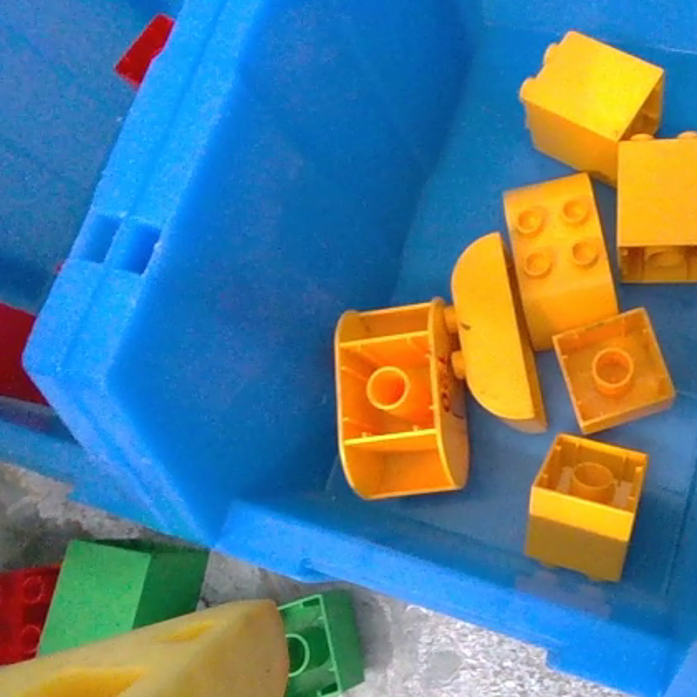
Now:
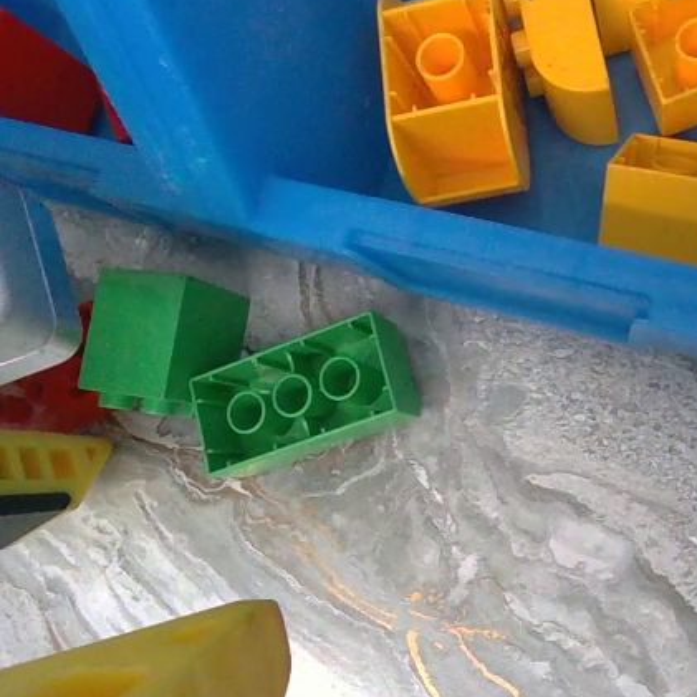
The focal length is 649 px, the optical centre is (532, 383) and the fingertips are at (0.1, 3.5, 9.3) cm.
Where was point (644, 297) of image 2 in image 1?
[556, 643]
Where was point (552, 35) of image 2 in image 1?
[485, 365]
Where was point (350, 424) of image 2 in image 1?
out of view
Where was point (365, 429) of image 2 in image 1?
out of view
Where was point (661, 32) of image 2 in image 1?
[580, 359]
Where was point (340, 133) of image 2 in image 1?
[297, 435]
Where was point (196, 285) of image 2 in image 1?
[159, 559]
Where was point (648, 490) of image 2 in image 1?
out of view
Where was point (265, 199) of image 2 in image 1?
[228, 527]
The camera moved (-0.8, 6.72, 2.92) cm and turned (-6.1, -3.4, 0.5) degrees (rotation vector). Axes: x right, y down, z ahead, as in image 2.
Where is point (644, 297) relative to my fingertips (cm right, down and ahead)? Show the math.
Match in image 1: (556, 643)
Lens distortion: small
Corrected for the turn = (556, 643) rotated by (6.1, 3.4, -0.5) degrees = (595, 566)
Parallax in y = 566 - 297 = 269 px
Pixels from centre = 566 - 383 = 183 px
Depth = (focal length * move down - pixels from centre * move ahead) / parallax = (649 * 6.72 - 183 * 2.92) / 269 = (4361.28 - 534.36) / 269 = 3826.92 / 269 = 14.2 cm
Right of the camera = (x - centre x) * depth / focal length = (644 - 532) * 14.2 / 649 = 2.5 cm
Down from the camera = (y - centre y) * depth / focal length = (297 - 383) * 14.2 / 649 = -1.9 cm
Offset = (right, down, depth) - fingertips = (2.5, -1.9, 14.2) - (0.1, 3.5, 9.3) = (2.4, -5.4, 4.9) cm
If I closed now, would that point be between the fingertips? no
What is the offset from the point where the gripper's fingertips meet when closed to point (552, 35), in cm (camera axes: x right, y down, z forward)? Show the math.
Match in image 1: (485, 365)
Lens distortion: small
Corrected for the turn = (485, 365) rotated by (6.1, 3.4, -0.5) degrees = (523, 296)
Parallax in y = 296 - 35 = 261 px
Pixels from centre = 296 - 383 = -87 px
Depth = (focal length * move down - pixels from centre * move ahead) / parallax = (649 * 6.72 - (-87) * 2.92) / 261 = (4361.28 - (-254.04)) / 261 = 4615.32 / 261 = 17.7 cm
Right of the camera = (x - centre x) * depth / focal length = (552 - 532) * 17.7 / 649 = 0.5 cm
Down from the camera = (y - centre y) * depth / focal length = (35 - 383) * 17.7 / 649 = -9.5 cm
Offset = (right, down, depth) - fingertips = (0.5, -9.5, 17.7) - (0.1, 3.5, 9.3) = (0.4, -13.0, 8.4) cm
If I closed now, would that point be between the fingertips? no
